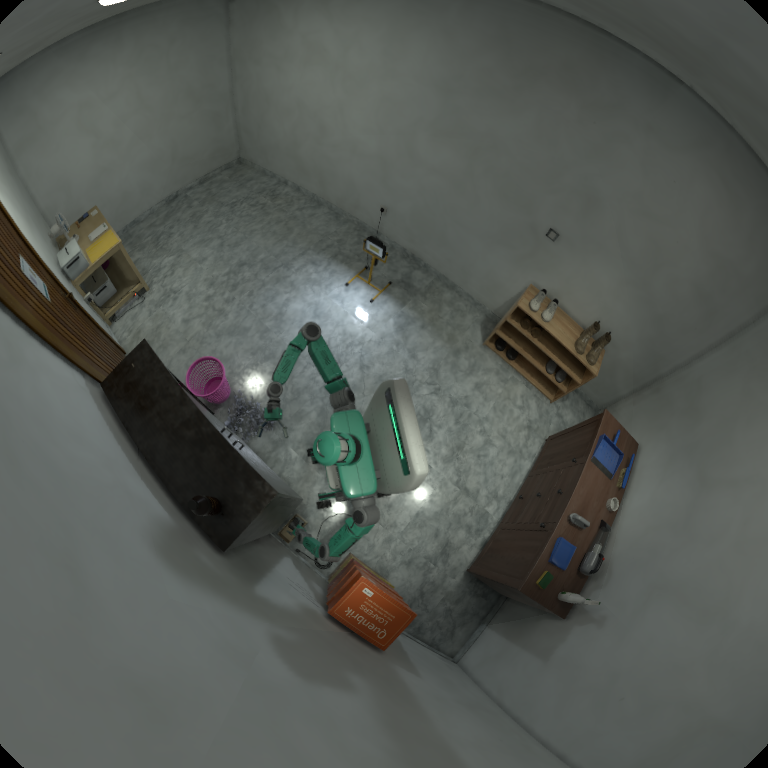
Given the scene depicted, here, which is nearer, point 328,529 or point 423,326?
point 328,529

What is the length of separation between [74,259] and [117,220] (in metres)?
1.63

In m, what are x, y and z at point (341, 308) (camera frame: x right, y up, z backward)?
(-0.386, 0.686, -2.813)

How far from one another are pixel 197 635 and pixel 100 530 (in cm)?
32.0

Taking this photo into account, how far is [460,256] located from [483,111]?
1.39 metres

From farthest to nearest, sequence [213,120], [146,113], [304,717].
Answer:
[213,120], [146,113], [304,717]

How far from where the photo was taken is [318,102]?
2.19m

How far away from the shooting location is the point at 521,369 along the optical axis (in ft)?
9.29

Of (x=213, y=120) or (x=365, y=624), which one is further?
(x=213, y=120)

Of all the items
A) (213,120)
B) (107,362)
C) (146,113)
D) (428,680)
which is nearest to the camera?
(428,680)

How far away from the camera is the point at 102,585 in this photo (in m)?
0.33

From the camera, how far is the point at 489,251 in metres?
2.50

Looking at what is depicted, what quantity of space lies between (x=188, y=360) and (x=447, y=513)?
2494mm

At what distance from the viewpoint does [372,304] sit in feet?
9.46

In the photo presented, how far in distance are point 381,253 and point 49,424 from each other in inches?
97.98

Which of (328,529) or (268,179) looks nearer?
(328,529)

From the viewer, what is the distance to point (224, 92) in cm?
243.4

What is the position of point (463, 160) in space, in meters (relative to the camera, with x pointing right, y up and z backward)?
(0.614, 1.726, -1.977)

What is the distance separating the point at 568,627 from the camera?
4.079 feet

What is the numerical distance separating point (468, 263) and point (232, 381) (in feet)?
7.66

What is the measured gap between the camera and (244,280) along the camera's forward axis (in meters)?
2.78

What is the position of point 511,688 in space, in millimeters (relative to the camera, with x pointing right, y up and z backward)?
(753, -1798, -1144)

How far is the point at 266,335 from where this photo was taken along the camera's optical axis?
8.511 ft
